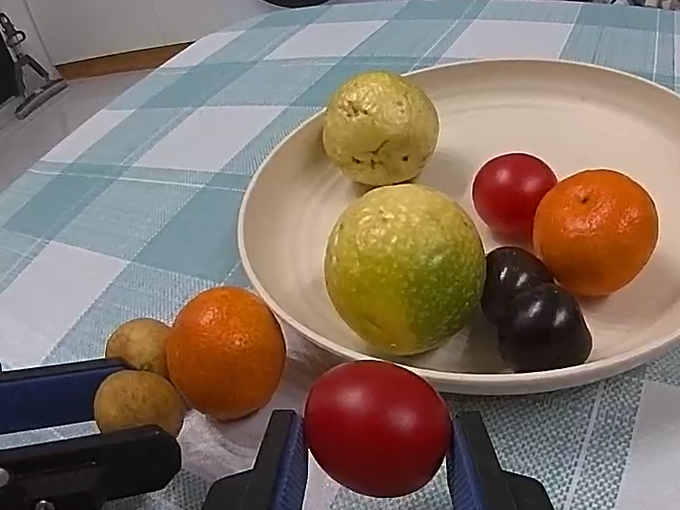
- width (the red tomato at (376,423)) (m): 0.03
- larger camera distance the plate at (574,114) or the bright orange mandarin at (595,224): plate
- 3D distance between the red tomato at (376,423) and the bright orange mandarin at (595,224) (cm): 9
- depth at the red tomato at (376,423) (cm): 11
